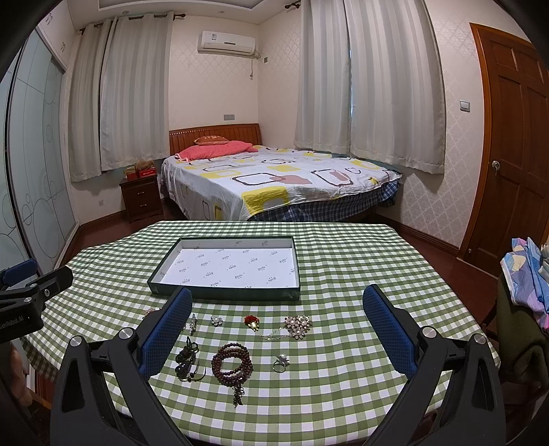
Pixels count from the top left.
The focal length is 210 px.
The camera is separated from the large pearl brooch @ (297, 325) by 33.3 cm.
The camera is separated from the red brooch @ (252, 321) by 34.6 cm.
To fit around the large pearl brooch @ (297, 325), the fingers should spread 4.5 cm.
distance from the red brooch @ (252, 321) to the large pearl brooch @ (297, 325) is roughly 8.1 cm
